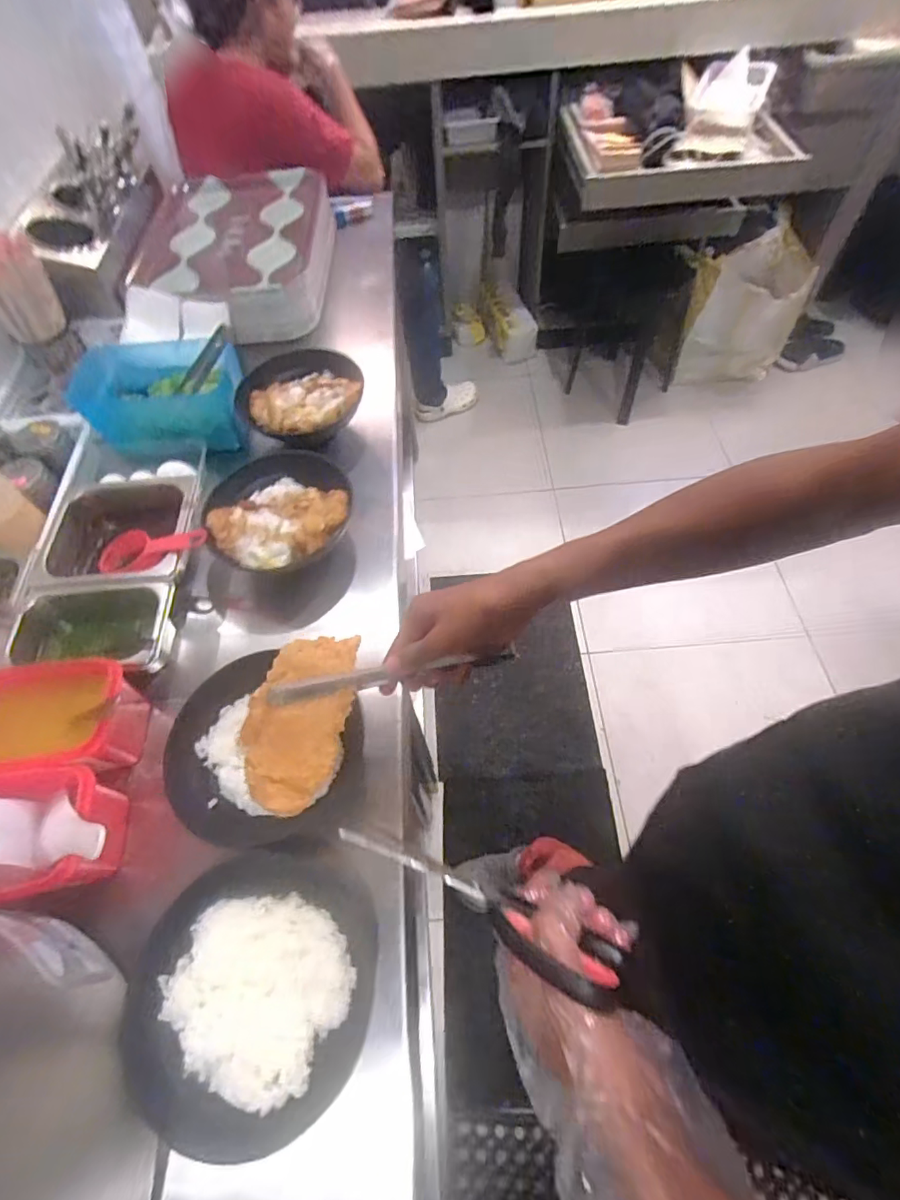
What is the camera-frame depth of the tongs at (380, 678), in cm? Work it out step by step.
Opposite edges: (268, 697), (511, 650)
True size across the view ≈ 21.0 cm
Apparent size = √((511 - 268)² + (697 - 650)²) = 248 px
Focal length ≈ 530 px
Distance from the camera = focal length × true size / apparent size = 530 × 21.0 / 248 = 44.9 cm
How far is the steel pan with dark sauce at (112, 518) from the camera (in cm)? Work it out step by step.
Opposite edges: (32, 562), (194, 478)
True size across the view ≈ 23.3 cm
Apparent size = √((194 - 32)² + (562 - 478)²) = 182 px
Distance from the camera = focal length × true size / apparent size = 530 × 23.3 / 182 = 67.9 cm
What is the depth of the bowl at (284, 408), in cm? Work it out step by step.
Opposite edges: (235, 398), (361, 398)
True size across the view ≈ 18.4 cm
Apparent size = 361 - 235 = 126 px
Distance from the camera = focal length × true size / apparent size = 530 × 18.4 / 126 = 77.4 cm
